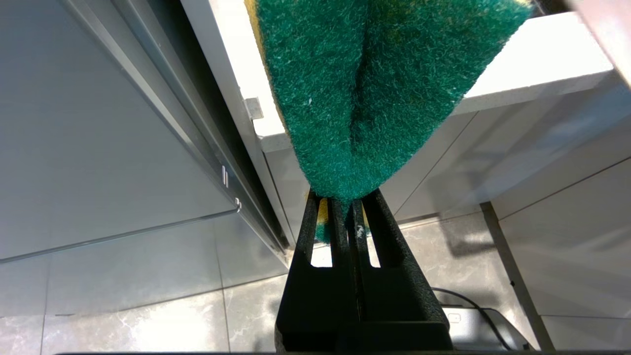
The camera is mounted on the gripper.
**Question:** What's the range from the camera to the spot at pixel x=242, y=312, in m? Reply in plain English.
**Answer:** The distance between the lens and the spot at pixel x=242, y=312 is 1.038 m.

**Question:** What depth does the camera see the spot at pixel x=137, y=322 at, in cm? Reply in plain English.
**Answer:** In camera coordinates, the spot at pixel x=137, y=322 has a depth of 101.6 cm.

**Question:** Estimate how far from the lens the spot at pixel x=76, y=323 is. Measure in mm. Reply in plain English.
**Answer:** The range from the camera to the spot at pixel x=76, y=323 is 1009 mm.

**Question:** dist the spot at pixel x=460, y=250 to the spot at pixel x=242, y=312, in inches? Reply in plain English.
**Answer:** Straight-line distance, the spot at pixel x=460, y=250 to the spot at pixel x=242, y=312: 28.7 in.

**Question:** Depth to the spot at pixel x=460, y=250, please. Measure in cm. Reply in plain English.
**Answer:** Seen from the camera, the spot at pixel x=460, y=250 lies at a depth of 101.5 cm.

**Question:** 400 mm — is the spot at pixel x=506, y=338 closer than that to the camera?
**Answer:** No

